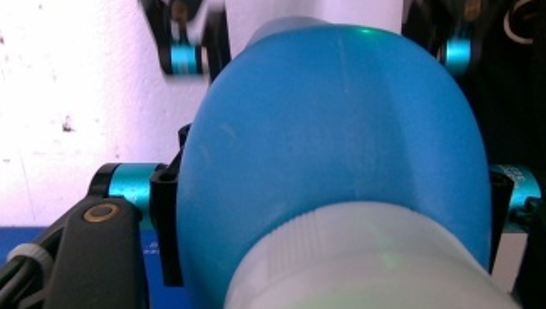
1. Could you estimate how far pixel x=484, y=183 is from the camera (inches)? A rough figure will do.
Depth: 3 in.
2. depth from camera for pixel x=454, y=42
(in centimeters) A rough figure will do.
The camera is 12 cm from pixel x=454, y=42.
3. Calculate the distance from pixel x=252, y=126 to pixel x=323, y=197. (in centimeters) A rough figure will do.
Straight line: 2 cm.
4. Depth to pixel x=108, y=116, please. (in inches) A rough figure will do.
Close to 11 in.
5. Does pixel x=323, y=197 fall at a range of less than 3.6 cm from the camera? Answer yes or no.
no
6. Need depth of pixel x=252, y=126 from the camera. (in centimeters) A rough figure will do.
8 cm.
